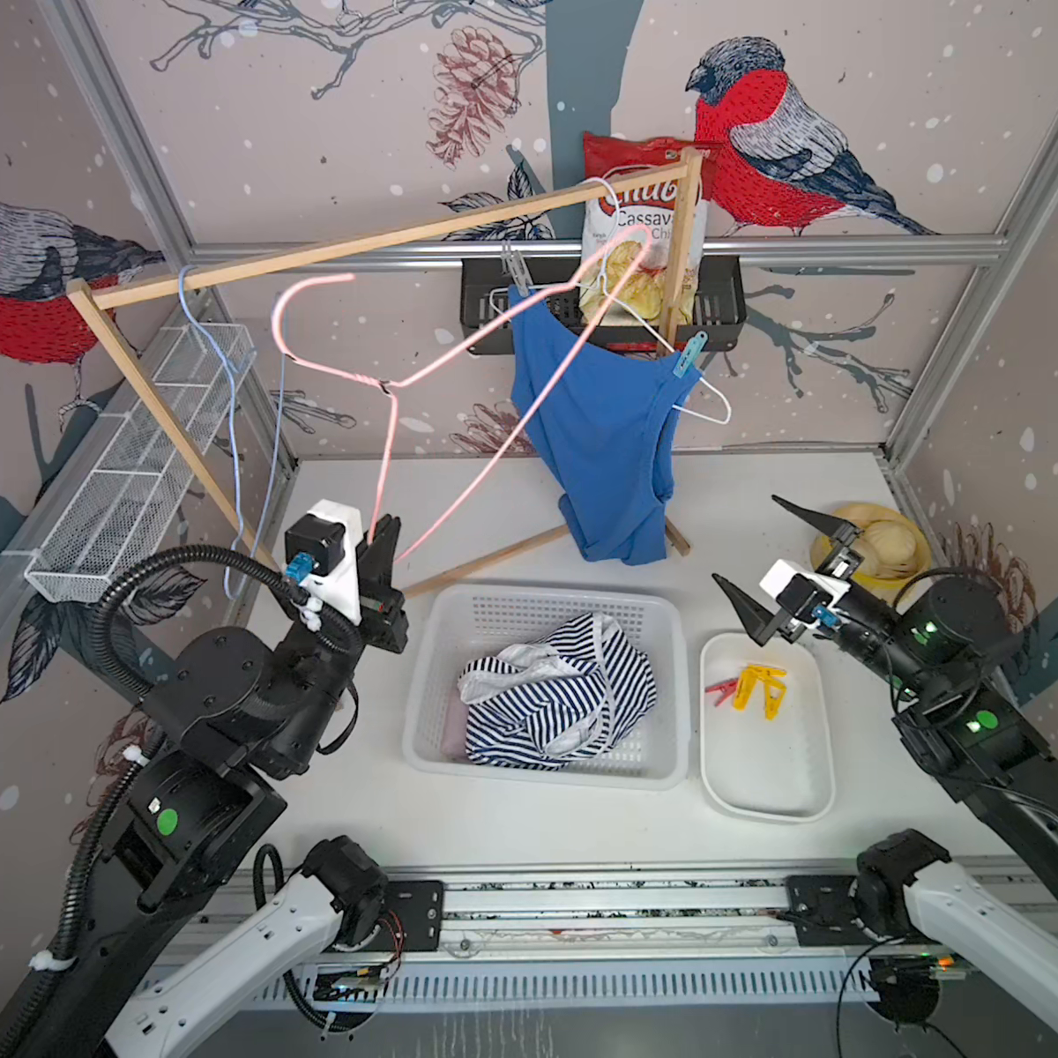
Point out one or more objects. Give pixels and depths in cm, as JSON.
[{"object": "yellow clothespin on pink top", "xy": [774, 689], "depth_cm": 93.4}, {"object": "blue white striped tank top", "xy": [570, 697], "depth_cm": 77.7}, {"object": "red clothespin", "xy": [725, 689], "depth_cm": 92.2}, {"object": "grey clothespin", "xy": [524, 281], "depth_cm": 81.7}, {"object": "teal clothespin", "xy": [690, 351], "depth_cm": 70.9}, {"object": "white plastic tray", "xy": [781, 767], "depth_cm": 86.4}]
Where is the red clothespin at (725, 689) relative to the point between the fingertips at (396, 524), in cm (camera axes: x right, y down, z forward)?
38.1, 24.7, 36.5
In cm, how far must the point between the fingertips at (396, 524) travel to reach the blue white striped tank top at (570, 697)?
34.5
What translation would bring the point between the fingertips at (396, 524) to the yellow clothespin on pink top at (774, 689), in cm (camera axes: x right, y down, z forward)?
45.6, 24.9, 37.7
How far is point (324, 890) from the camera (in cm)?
63.6
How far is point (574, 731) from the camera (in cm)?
78.0
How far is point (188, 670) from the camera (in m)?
0.38
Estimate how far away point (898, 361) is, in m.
1.16
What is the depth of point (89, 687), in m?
0.78
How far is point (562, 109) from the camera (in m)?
0.84
